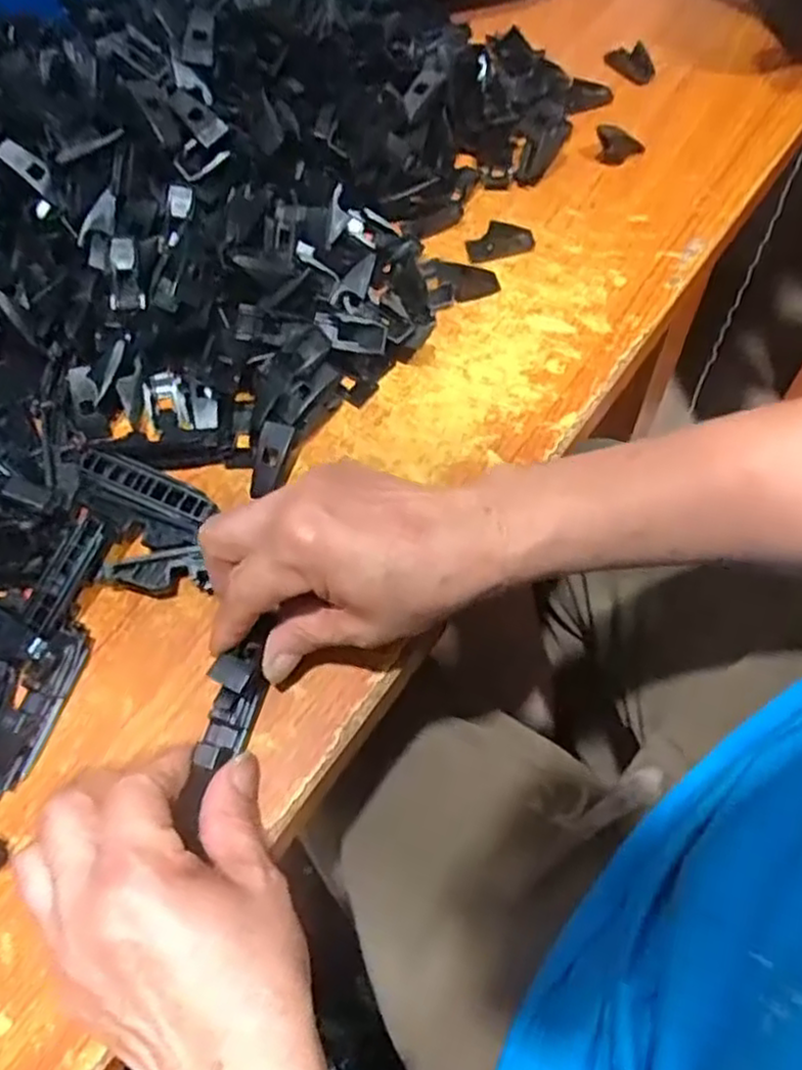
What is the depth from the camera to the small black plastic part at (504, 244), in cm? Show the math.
Edges: (465, 249), (532, 234)
Actual span parallel to the image plane ≈ 4.3 cm
Span in the image = √((532 − 465)² + (249 − 234)²) = 69 px
Focal length ≈ 730 px
Depth = focal length × actual span ÷ span in the image = 730 × 4.3 ÷ 69 = 45.5 cm
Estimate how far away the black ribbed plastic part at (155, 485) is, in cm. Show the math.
Edges: (80, 461), (205, 522)
Actual span parallel to the image plane ≈ 7.2 cm
Span in the image = √((205 − 80)² + (522 − 461)²) = 139 px
Depth = focal length × actual span ÷ span in the image = 730 × 7.2 ÷ 139 = 37.8 cm
